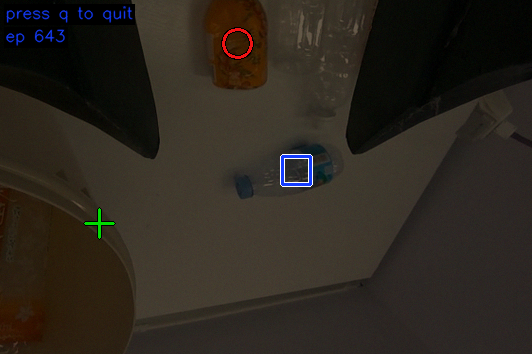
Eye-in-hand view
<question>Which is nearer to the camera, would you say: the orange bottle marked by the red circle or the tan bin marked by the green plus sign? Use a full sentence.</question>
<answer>The nearer to the camera, of the orange bottle marked by the red circle and the tan bin marked by the green plus sign, is the tan bin.</answer>
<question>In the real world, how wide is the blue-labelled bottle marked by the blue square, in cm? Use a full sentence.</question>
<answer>The blue-labelled bottle marked by the blue square is roughly 6.4 cm across.</answer>
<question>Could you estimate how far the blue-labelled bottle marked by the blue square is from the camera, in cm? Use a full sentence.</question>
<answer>Relative to the camera, the blue-labelled bottle marked by the blue square sits at a depth of 53.1 cm.</answer>
